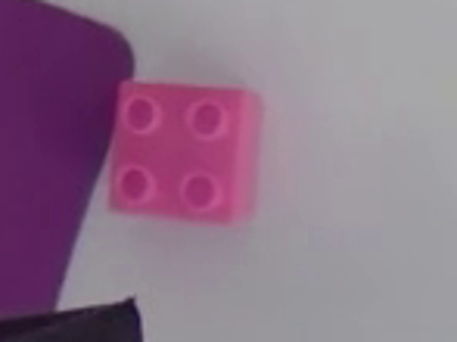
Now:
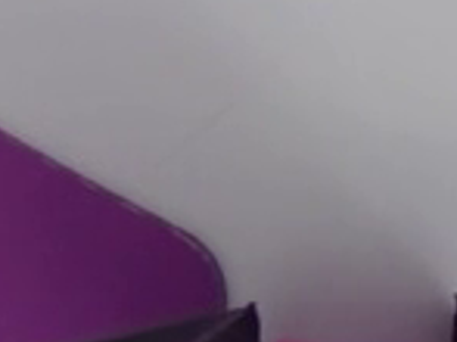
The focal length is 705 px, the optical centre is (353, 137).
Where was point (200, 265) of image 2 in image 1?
[117, 45]
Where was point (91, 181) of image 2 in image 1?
[44, 3]
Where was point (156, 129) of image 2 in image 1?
out of view
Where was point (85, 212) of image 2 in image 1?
[39, 24]
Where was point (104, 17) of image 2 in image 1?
out of view
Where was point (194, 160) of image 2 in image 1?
out of view
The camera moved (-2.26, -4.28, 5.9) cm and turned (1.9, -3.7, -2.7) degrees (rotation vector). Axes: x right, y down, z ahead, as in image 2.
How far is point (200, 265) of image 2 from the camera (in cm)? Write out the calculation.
Same point in image 1: (117, 45)
Lens distortion: too large to triangulate
Depth by eye ~ 12.1 cm
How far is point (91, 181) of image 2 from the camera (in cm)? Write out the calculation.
Same point in image 1: (44, 3)
Lens distortion: too large to triangulate
Depth by eye ~ 12.6 cm
